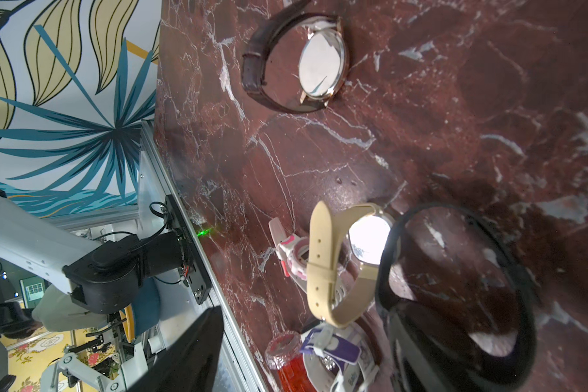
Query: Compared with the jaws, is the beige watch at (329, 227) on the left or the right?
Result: right
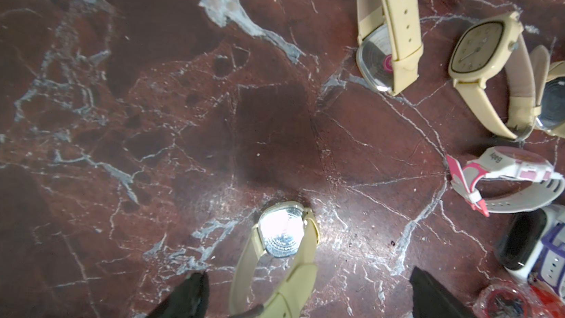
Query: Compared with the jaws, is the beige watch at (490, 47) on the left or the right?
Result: right
